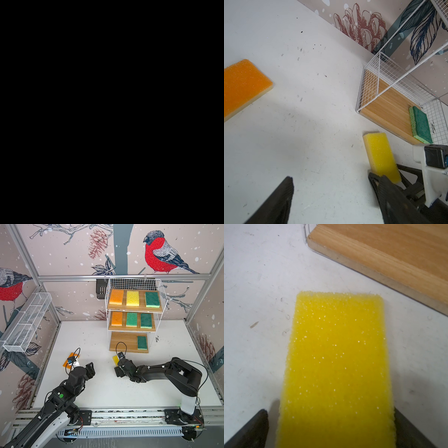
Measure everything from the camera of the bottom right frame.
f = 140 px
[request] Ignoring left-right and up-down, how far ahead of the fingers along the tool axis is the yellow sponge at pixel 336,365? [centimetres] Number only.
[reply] 1.0
